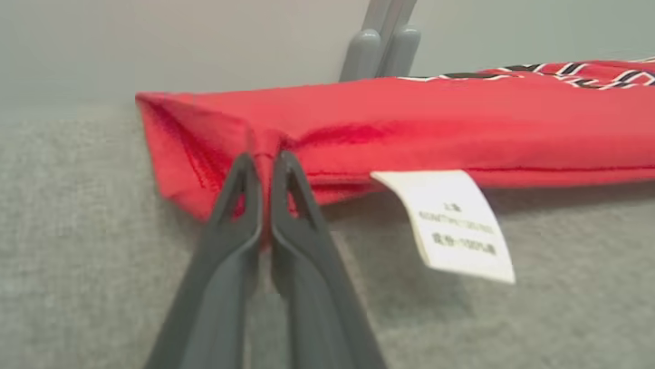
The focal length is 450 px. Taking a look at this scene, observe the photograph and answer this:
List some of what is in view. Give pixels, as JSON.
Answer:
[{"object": "white care label", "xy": [455, 224]}]

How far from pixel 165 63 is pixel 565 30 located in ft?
2.01

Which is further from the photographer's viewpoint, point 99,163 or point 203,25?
point 203,25

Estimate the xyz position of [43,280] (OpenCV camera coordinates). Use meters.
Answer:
(-0.057, 0.020, 0.084)

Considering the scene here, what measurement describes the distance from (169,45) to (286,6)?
5.42 inches

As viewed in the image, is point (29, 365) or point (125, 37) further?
point (125, 37)

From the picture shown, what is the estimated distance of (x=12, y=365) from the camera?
0.07 meters

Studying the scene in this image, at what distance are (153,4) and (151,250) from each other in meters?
0.39

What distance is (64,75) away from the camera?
0.42 metres

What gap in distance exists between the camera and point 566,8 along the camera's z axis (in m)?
0.69

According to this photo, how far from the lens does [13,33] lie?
0.36 metres

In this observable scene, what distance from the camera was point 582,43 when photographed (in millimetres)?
773

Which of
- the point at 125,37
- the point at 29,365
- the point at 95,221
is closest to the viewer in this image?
the point at 29,365

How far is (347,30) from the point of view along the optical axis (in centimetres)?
54.0

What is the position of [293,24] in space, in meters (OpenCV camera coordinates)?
(-0.038, -0.187, 0.500)

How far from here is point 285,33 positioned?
505 millimetres

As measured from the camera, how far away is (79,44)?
403mm

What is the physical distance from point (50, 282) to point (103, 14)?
0.40 meters
